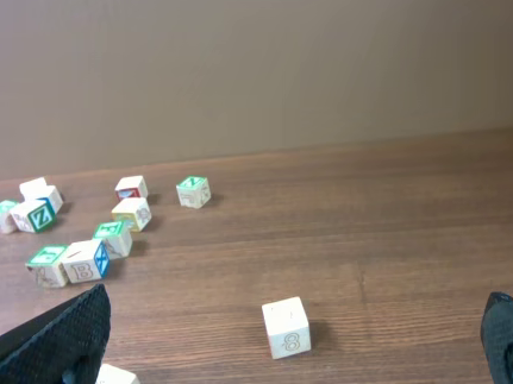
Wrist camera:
Q: Would shifting the green-faced cube at pixel (193,188) a little to the left in the picture bring it closer to the pale cube at pixel (288,328) there?
A: No
Q: To make the pale cube at pixel (288,328)'s bounding box enclose the green-faced cube at pixel (193,188) as well, do you extend it on the right or left side?
A: Left
Q: Cropping in from just one edge, from which edge, top or bottom, would the green-faced cube at pixel (193,188) survive longer than the pale cube at pixel (288,328)?
A: Bottom
